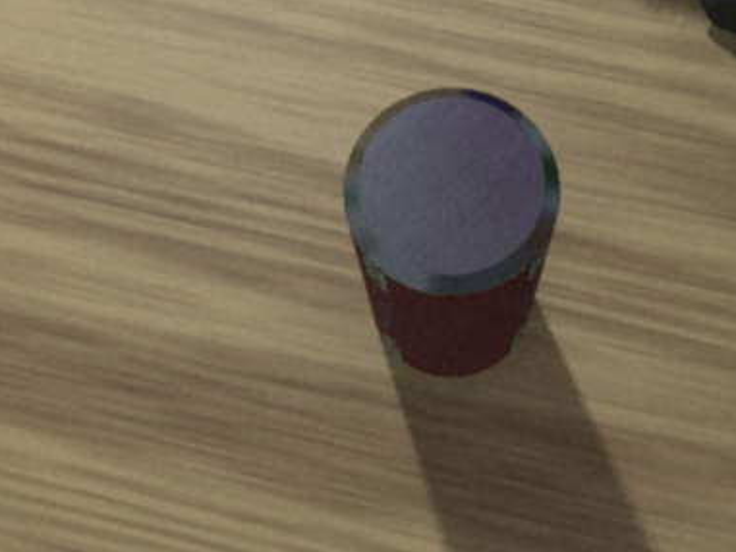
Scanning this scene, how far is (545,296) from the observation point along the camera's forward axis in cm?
45.7

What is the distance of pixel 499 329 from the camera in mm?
385

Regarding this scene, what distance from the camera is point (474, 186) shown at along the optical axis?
0.328 meters

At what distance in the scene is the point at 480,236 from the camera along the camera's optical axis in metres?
0.325

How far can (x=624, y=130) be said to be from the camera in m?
0.469

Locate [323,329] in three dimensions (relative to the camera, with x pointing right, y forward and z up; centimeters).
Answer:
(-1.5, 45.9, -1.8)

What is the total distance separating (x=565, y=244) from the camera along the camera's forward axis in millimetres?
461

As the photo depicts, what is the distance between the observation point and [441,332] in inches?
14.70

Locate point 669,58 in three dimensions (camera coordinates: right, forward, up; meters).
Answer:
(0.105, 0.474, 0.076)

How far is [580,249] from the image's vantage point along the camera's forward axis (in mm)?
460
